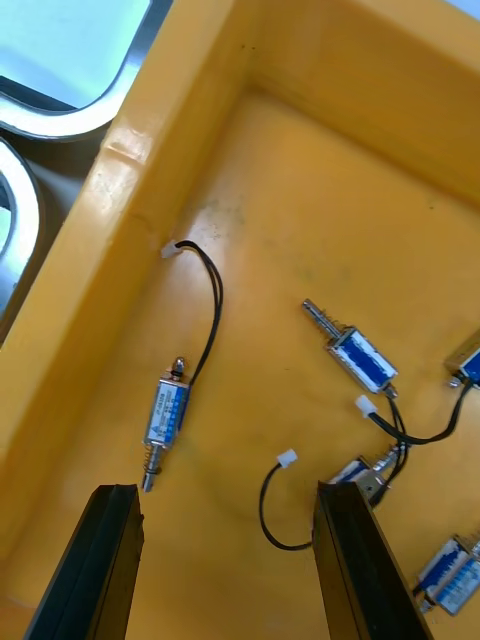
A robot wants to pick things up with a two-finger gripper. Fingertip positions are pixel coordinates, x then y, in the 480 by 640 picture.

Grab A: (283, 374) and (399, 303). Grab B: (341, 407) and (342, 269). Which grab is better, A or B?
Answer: A

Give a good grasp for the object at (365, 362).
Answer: [[274, 340], [420, 345]]

